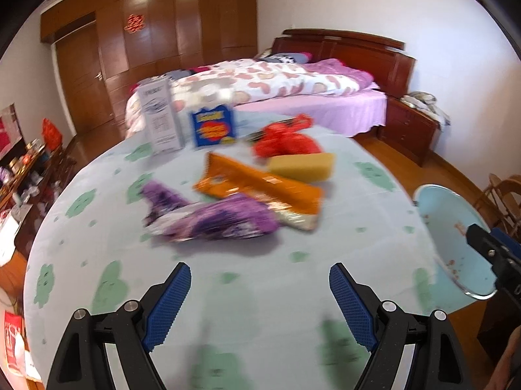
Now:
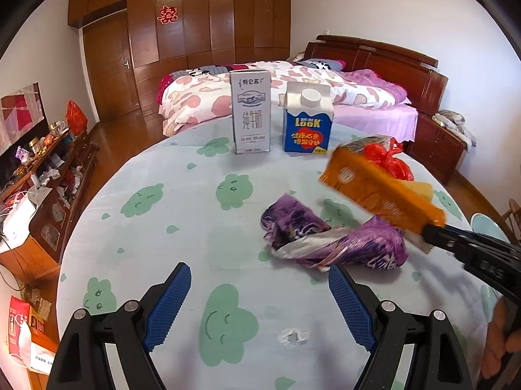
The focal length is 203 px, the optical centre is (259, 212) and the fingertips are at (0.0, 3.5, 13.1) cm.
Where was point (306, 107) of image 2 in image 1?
[204, 102]
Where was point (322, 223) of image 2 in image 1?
[188, 202]
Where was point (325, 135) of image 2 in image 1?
[229, 125]
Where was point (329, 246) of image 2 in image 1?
[183, 219]
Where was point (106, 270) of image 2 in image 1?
[51, 258]
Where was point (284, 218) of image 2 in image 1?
[152, 201]
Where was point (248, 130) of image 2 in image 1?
[161, 133]
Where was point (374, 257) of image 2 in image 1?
[228, 226]
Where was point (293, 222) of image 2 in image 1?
[159, 204]
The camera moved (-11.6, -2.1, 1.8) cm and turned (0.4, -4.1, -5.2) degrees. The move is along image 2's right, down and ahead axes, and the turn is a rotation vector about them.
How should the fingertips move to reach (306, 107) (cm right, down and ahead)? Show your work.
In image 1: (204, 102)
Lens distortion: too large to triangulate
Depth by eye: about 25.9 cm
Right of the camera: about 6.8 cm
Down from the camera: about -15.1 cm
Offset = (right, down, depth) - fingertips = (6.8, -15.1, 25.9) - (0.0, 3.5, 13.1) = (6.8, -18.6, 12.8) cm
Between the fingers? no
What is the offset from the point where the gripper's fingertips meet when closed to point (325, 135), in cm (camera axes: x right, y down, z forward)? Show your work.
In image 1: (229, 125)
Lens distortion: too large to triangulate
Depth by eye: about 29.0 cm
Right of the camera: about 10.4 cm
Down from the camera: about -12.0 cm
Offset = (right, down, depth) - fingertips = (10.4, -12.0, 29.0) - (0.0, 3.5, 13.1) = (10.4, -15.5, 15.9) cm
Between the fingers? no
